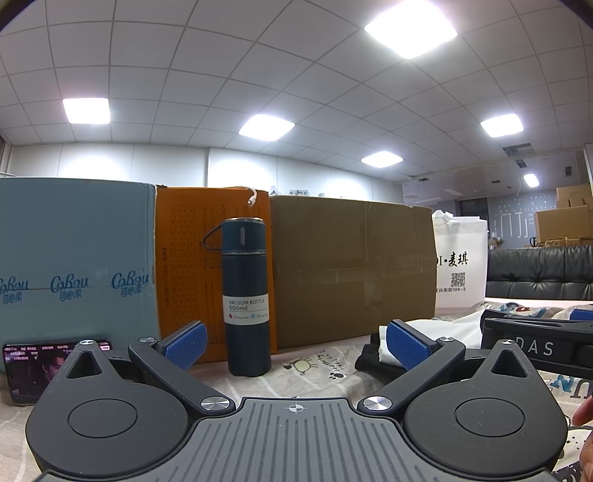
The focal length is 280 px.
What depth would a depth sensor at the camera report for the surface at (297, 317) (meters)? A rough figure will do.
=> 0.5 m.
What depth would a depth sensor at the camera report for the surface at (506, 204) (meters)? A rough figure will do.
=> 5.1 m.
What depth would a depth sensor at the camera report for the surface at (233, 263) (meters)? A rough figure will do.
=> 0.4 m.
